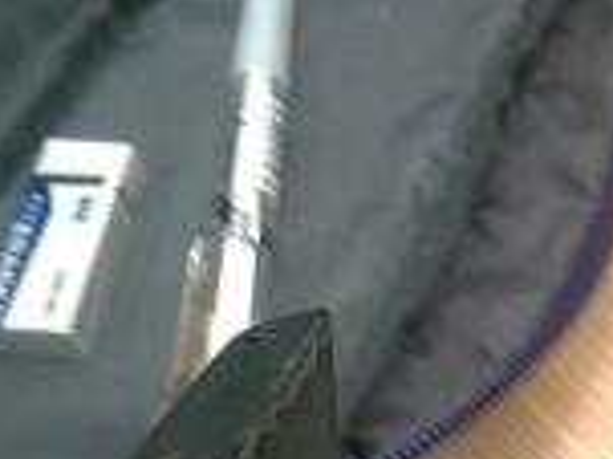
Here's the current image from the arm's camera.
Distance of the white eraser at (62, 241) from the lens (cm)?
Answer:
17.9 cm
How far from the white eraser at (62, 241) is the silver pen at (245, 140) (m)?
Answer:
0.039 m
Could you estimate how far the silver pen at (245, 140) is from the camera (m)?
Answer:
0.186 m
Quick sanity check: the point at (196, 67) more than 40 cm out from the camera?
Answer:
no
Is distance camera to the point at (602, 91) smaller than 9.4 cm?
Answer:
no
